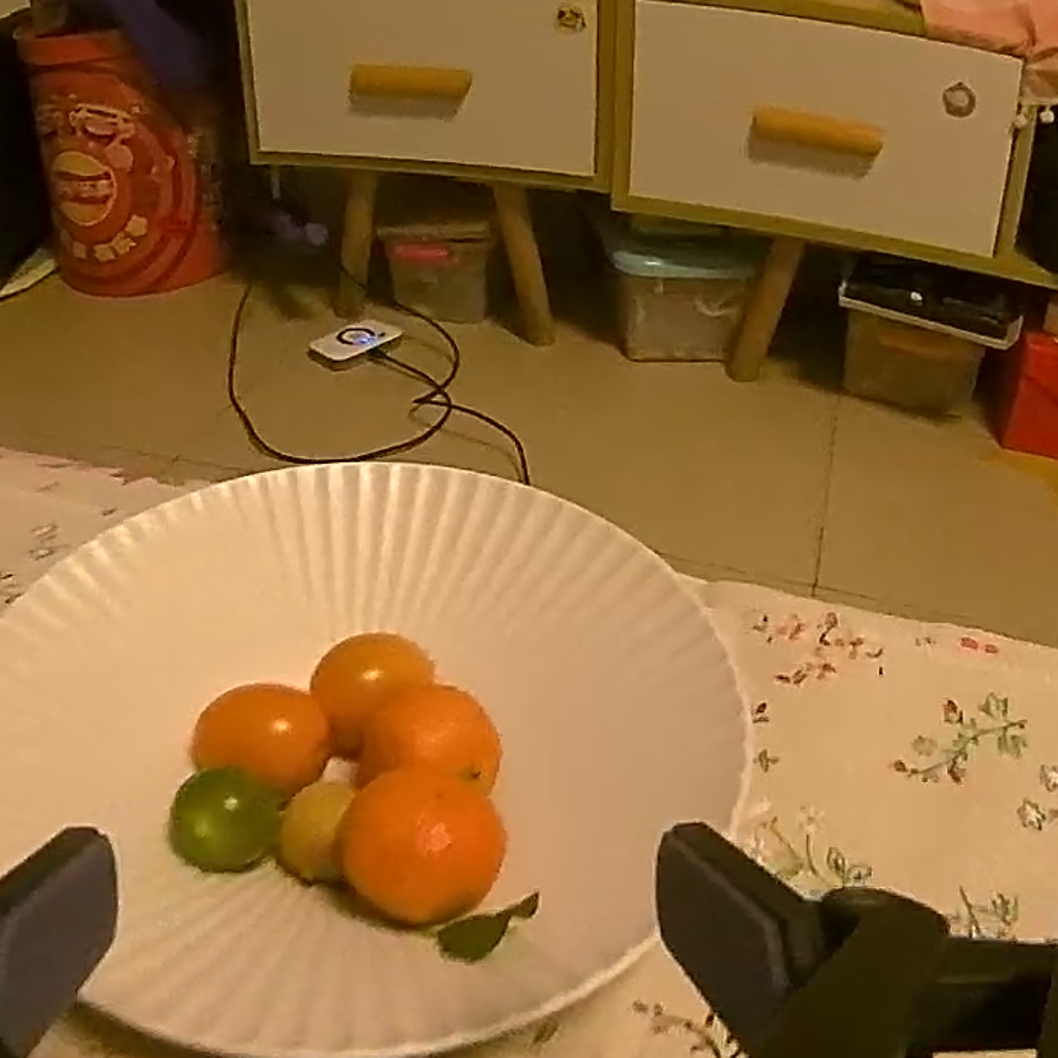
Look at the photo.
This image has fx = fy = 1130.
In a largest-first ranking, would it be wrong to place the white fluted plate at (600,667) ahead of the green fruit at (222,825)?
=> No.
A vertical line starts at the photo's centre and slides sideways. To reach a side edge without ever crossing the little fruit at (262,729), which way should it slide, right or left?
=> Right.
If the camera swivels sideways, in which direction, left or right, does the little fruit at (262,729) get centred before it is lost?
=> Left.
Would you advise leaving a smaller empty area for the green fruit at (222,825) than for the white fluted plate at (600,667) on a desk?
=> Yes.
